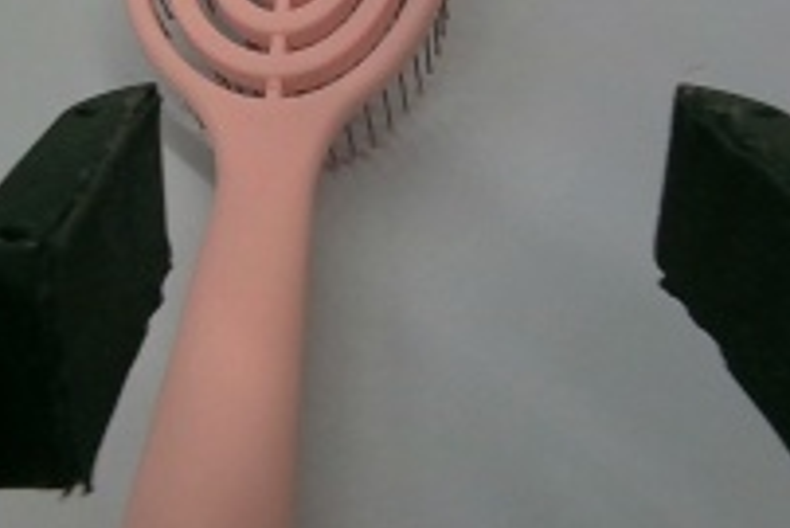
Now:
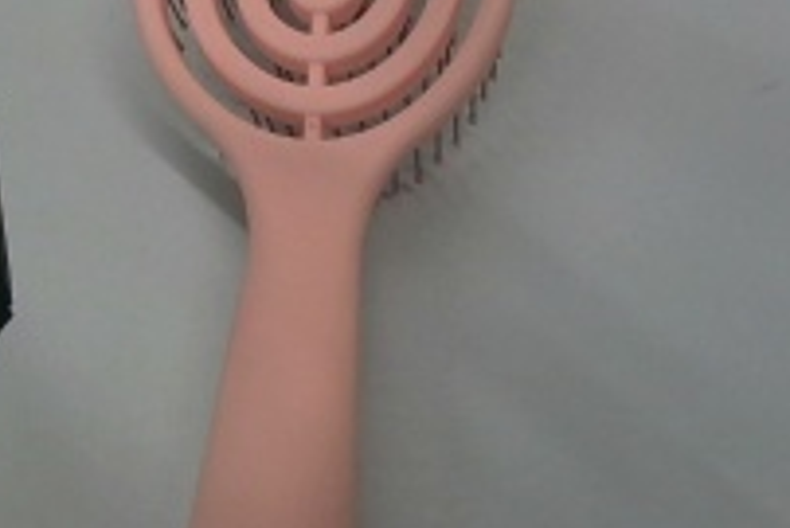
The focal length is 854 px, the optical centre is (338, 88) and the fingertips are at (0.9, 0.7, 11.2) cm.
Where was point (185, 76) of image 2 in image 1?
[169, 51]
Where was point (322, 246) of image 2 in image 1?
[277, 184]
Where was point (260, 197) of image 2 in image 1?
[227, 149]
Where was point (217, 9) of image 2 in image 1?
out of view
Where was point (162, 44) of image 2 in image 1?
[148, 24]
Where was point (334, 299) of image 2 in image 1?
[285, 225]
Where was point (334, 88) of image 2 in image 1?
[292, 55]
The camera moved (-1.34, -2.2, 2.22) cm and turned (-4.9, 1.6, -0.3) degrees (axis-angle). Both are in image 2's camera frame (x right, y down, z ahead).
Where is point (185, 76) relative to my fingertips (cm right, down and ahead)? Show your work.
Match in image 1: (169, 51)
Lens distortion: small
Without the rotation = (169, 51) rotated by (4.9, -1.6, 0.3) degrees = (143, -24)
Disparity in y = -24 − 76 = -100 px
Pixels from centre = -24 − 88 = -112 px
Depth = (focal length × move down − pixels from centre × move ahead) ÷ disparity = (854 × (-2.2) − (-112) × 2.22) ÷ (-100) = (-1878.8 − (-248.64)) ÷ (-100) = -1630.16 ÷ (-100) = 16.3 cm
Right of the camera = (x − centre x) × depth ÷ focal length = (185 − 338) × 16.3 ÷ 854 = -2.9 cm
Down from the camera = (y − centre y) × depth ÷ focal length = (76 − 88) × 16.3 ÷ 854 = -0.2 cm
Offset = (right, down, depth) − fingertips = (-2.9, -0.2, 16.3) − (0.9, 0.7, 11.2) = (-3.8, -0.9, 5.1) cm
Between the fingers? no
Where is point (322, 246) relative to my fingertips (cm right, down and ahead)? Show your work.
Match in image 1: (277, 184)
Lens distortion: small
Without the rotation = (277, 184) rotated by (4.9, -1.6, 0.3) degrees = (253, 110)
Disparity in y = 110 − 246 = -136 px
Pixels from centre = 110 − 88 = 22 px
Depth = (focal length × move down − pixels from centre × move ahead) ÷ disparity = (854 × (-2.2) − 22 × 2.22) ÷ (-136) = (-1878.8 − 48.84) ÷ (-136) = -1927.64 ÷ (-136) = 14.2 cm
Right of the camera = (x − centre x) × depth ÷ focal length = (322 − 338) × 14.2 ÷ 854 = -0.3 cm
Down from the camera = (y − centre y) × depth ÷ focal length = (246 − 88) × 14.2 ÷ 854 = 2.6 cm
Offset = (right, down, depth) − fingertips = (-0.3, 2.6, 14.2) − (0.9, 0.7, 11.2) = (-1.2, 1.9, 3.0) cm
Between the fingers? no
